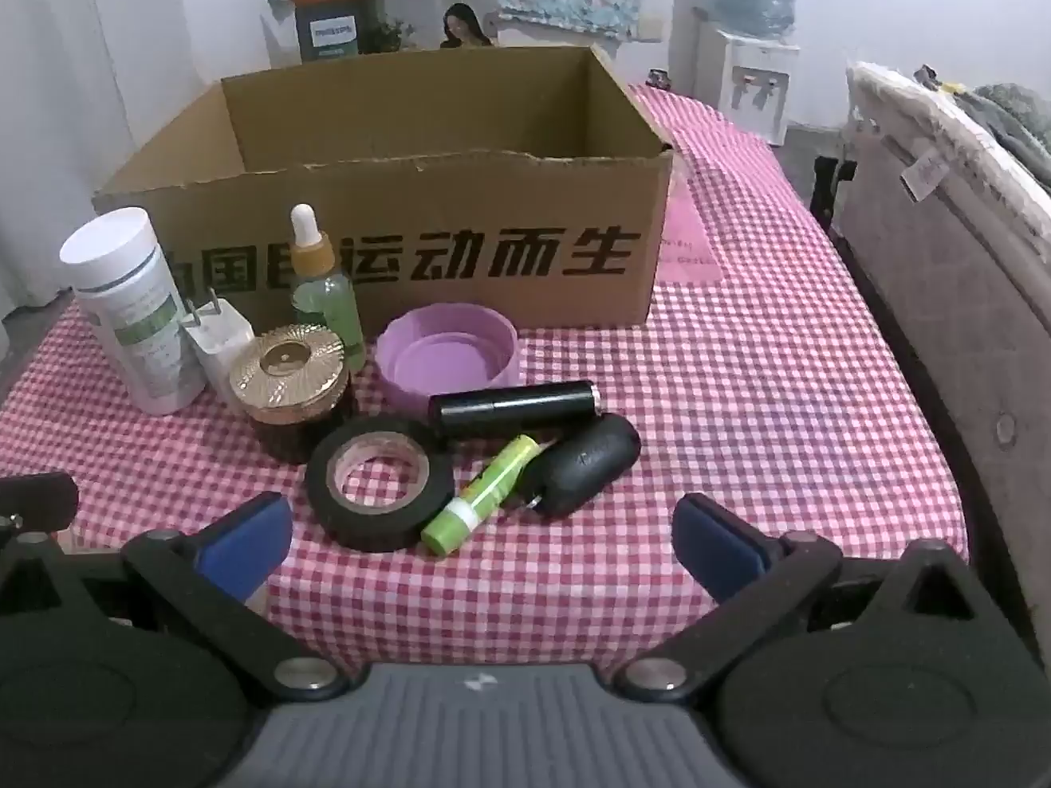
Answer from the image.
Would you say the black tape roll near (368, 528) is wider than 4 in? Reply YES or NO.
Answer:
NO
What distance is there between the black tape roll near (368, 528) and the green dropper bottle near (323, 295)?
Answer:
My estimate is 4.6 in.
